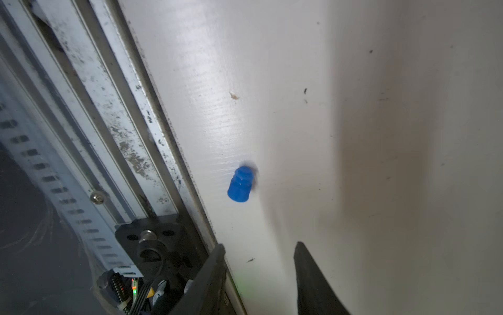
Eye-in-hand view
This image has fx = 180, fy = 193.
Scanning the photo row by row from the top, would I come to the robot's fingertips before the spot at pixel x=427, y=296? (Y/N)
Y
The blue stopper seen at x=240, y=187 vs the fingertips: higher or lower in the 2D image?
higher
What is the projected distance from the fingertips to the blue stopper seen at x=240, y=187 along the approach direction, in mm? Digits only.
36
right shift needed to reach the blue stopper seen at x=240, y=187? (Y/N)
N
